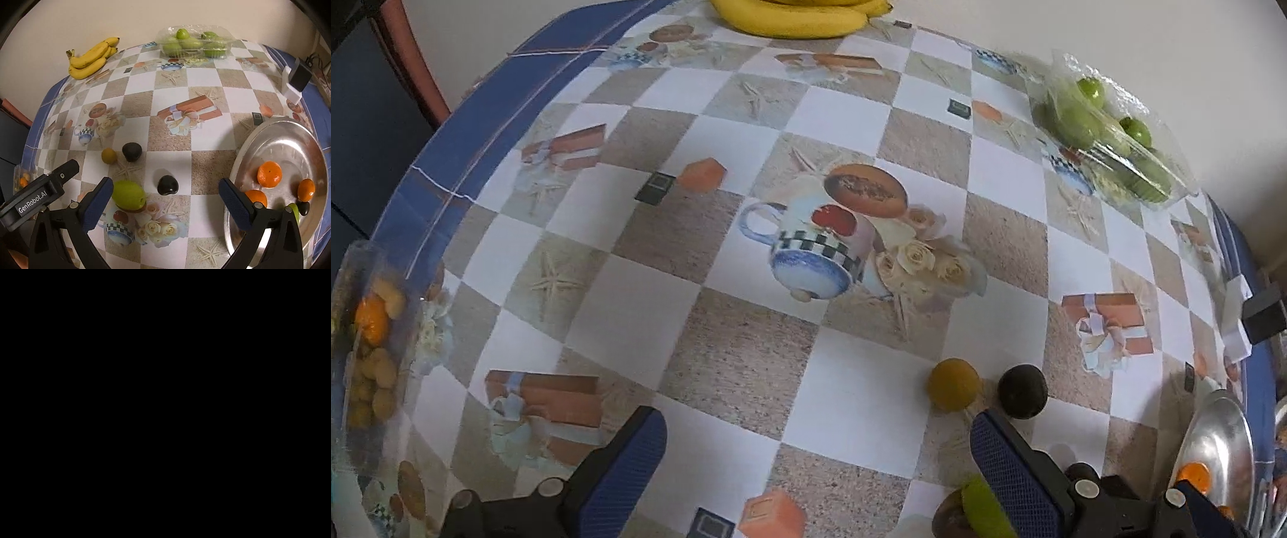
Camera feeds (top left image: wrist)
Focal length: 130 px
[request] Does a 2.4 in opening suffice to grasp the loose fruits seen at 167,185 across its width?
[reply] Yes
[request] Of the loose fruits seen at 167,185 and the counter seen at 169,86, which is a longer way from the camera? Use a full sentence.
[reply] Between the loose fruits seen at 167,185 and the counter seen at 169,86, the more distant from the lens is the counter.
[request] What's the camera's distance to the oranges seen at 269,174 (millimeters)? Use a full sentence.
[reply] The estimated depth of the oranges seen at 269,174 from the camera is 114 mm.
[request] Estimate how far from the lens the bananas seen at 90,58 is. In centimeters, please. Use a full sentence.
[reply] Relative to the camera, the bananas seen at 90,58 sits at a depth of 29.2 cm.
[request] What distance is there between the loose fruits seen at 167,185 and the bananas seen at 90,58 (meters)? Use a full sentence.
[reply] The loose fruits seen at 167,185 and the bananas seen at 90,58 are 0.428 m apart.
